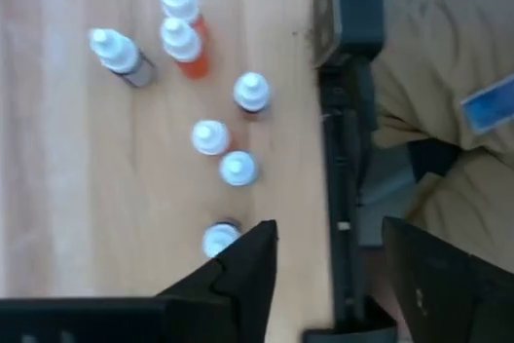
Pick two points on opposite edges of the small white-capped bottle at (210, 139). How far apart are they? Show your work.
True span ≈ 1.7 cm
Endpoints: (210, 120), (210, 154)
Apparent span = 154 - 120 = 34 px
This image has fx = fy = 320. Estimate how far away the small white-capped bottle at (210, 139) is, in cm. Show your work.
Depth = focal length · true span / apparent span = 320 · 1.7 / 34 = 16.0 cm
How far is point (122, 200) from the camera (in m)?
0.184
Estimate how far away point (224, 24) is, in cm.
19.6
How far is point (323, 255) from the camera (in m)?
0.198
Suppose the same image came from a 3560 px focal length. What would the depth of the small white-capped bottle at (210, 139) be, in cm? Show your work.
Depth = focal length · true span / apparent span = 3560 · 1.7 / 34 = 178.0 cm
